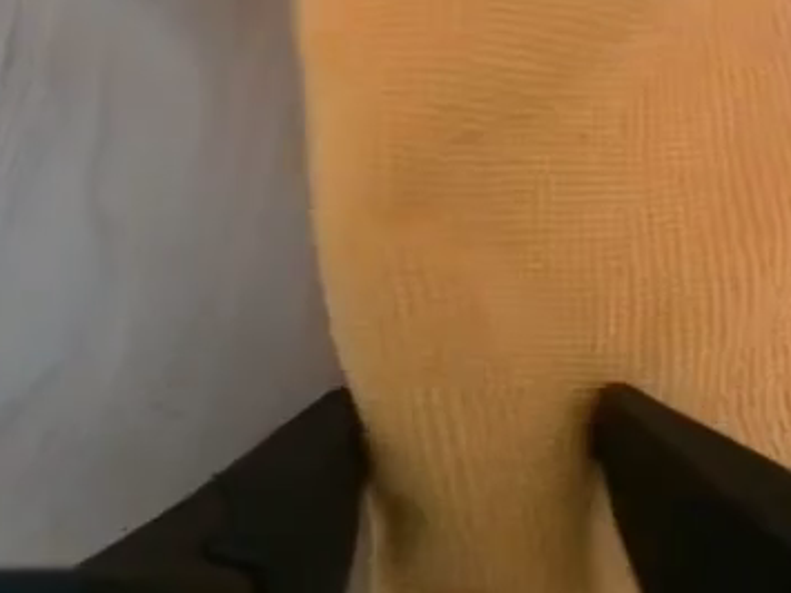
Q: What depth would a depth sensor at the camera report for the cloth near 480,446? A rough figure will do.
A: 9 cm from the camera.
